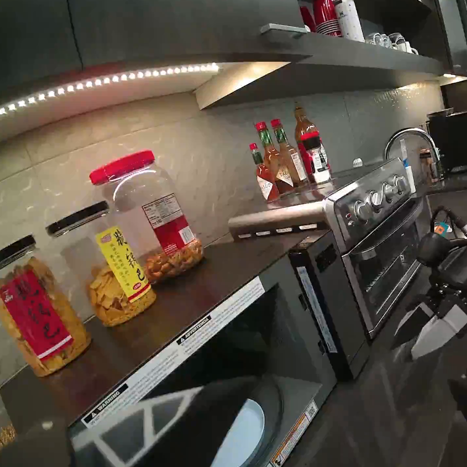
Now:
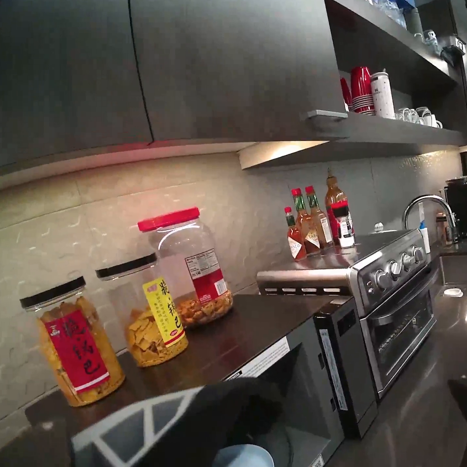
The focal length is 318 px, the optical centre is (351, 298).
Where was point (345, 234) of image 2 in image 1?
[319, 168]
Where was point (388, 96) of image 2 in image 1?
[355, 19]
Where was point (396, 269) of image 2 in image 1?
[377, 200]
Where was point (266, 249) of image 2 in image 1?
[237, 194]
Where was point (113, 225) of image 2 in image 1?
[66, 183]
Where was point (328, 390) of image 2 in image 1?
[314, 333]
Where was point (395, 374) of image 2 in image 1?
[385, 313]
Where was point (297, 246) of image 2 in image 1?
[268, 185]
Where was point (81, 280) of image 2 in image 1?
[30, 238]
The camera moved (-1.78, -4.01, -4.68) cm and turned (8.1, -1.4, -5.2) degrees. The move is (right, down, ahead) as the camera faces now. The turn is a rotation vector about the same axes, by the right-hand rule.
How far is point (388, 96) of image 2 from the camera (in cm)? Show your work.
Match in image 1: (355, 19)
Lens distortion: too large to triangulate
Depth by eye ≈ 103.7 cm
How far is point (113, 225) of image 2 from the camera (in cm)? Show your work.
Match in image 1: (66, 183)
Lens distortion: too large to triangulate
Depth by eye ≈ 59.2 cm
